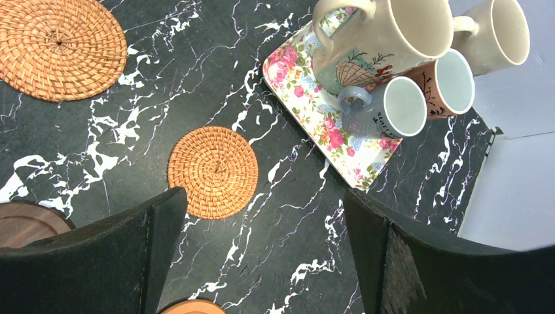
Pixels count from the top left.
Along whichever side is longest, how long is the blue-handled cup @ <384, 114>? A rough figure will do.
0.10 m
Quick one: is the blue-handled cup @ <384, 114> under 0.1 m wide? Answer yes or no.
yes
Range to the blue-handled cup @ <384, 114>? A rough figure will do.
0.31 m
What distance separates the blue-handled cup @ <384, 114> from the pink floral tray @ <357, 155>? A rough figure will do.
0.10 m
